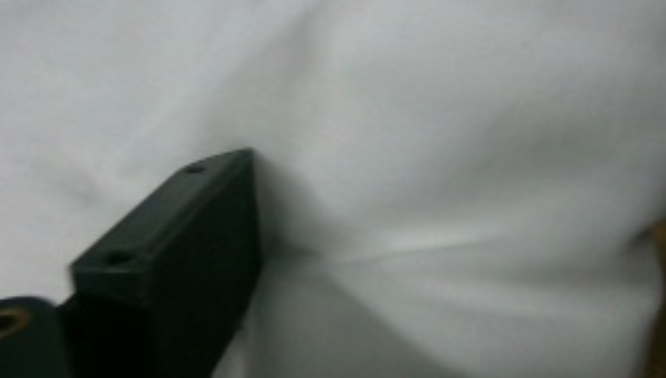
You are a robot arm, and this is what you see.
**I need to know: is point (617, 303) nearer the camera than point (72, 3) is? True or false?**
True.

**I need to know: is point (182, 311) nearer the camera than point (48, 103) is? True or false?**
True.

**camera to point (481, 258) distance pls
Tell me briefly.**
8.4 cm from the camera.

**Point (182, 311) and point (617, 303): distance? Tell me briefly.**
The distance is about 5.9 cm.

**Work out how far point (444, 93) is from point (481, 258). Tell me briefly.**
Around 2.6 cm, point to point.

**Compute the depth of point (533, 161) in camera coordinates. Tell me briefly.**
Looks like 8.1 cm.

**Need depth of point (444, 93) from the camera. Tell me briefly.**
Close to 8.6 cm.

